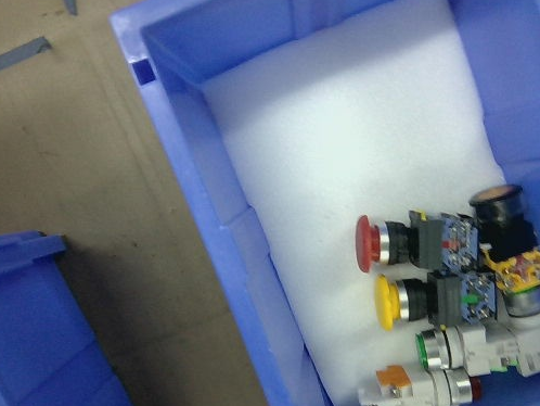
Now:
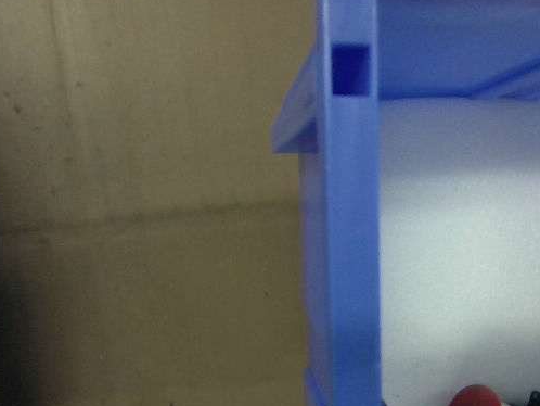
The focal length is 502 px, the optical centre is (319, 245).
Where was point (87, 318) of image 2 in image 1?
[232, 394]
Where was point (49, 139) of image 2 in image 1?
[164, 260]
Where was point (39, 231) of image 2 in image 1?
[177, 335]
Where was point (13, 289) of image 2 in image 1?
[170, 385]
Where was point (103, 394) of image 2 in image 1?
out of view
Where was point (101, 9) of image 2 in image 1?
hidden
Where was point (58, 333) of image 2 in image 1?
out of view
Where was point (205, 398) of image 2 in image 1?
out of view
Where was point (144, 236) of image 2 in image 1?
hidden
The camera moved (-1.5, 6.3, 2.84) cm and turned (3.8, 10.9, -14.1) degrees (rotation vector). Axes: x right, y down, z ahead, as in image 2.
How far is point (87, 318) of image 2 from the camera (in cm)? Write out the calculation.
Match in image 1: (232, 394)
Lens distortion: small
Without the rotation = (232, 394) rotated by (-3.8, -10.9, 14.1) degrees = (85, 401)
Disparity in y = 401 - 318 = 83 px
Pixels from centre = 401 - 245 = 156 px
Depth = (focal length · move down - pixels from centre · move ahead) / disparity = (502 · 6.3 - 156 · 2.84) / 83 = (3162.6 - 443.04) / 83 = 2719.56 / 83 = 32.8 cm
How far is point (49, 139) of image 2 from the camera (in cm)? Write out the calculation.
Match in image 1: (164, 260)
Lens distortion: small
Without the rotation = (164, 260) rotated by (-3.8, -10.9, 14.1) degrees = (49, 242)
Disparity in y = 242 - 139 = 103 px
Pixels from centre = 242 - 245 = -3 px
Depth = (focal length · move down - pixels from centre · move ahead) / disparity = (502 · 6.3 - (-3) · 2.84) / 103 = (3162.6 - (-8.52)) / 103 = 3171.12 / 103 = 30.8 cm
